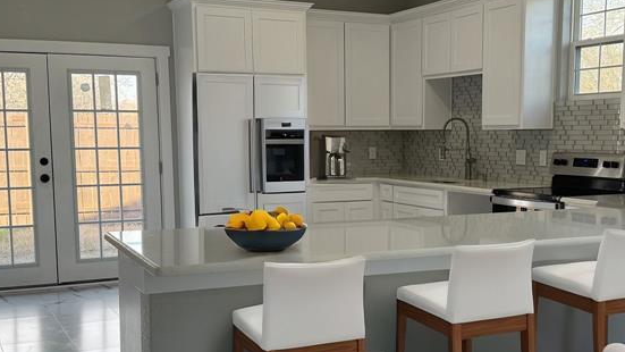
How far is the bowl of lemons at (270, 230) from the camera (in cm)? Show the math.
Edges: (225, 233), (306, 225)
Physical size: about 28.9 cm
Size in the image = sqrt((306 - 225)^2 + (233 - 225)^2) = 81 px
Focal length: about 800 px
Depth = focal length * physical size / size in the image = 800 * 28.9 / 81 = 285.4 cm
